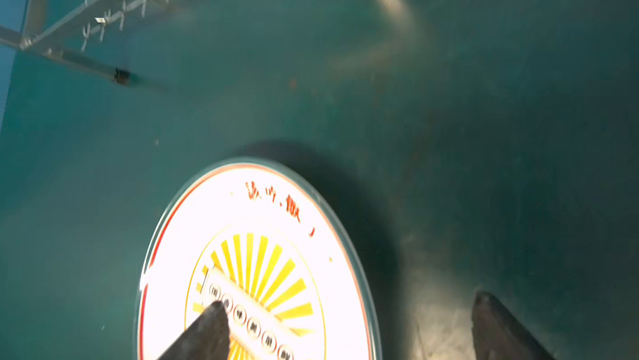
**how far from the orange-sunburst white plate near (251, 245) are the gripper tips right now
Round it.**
Around 0.13 m.

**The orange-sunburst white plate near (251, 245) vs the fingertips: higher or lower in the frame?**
Higher.

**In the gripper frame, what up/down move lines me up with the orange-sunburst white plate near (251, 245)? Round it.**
0.06 m down.

